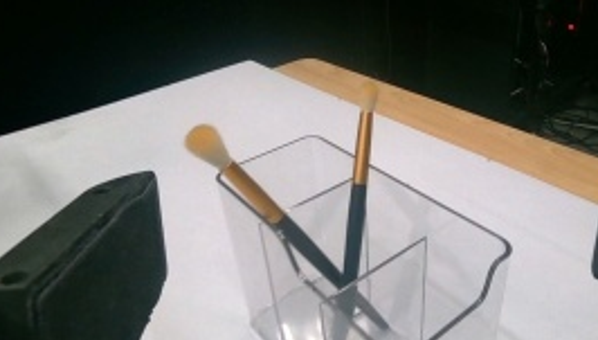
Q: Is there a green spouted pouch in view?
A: No.
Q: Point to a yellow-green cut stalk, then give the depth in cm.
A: Not in the image.
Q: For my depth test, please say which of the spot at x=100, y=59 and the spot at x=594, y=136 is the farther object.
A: spot at x=594, y=136
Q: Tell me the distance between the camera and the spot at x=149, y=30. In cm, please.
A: 121.8
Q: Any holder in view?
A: Yes.
